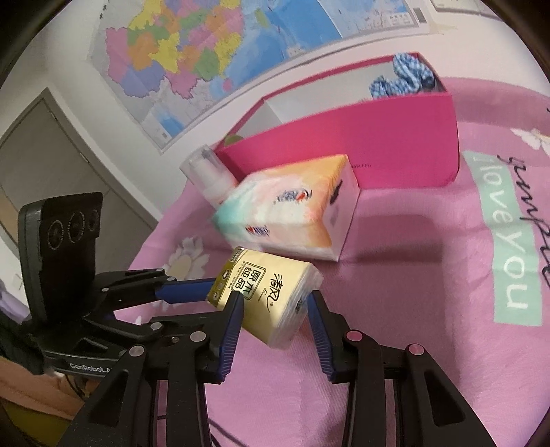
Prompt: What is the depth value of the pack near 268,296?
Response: about 12.0 cm

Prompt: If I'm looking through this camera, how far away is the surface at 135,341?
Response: about 8.7 cm

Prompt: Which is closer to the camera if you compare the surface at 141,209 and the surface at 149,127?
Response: the surface at 149,127

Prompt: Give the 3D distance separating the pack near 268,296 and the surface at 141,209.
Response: about 153.6 cm

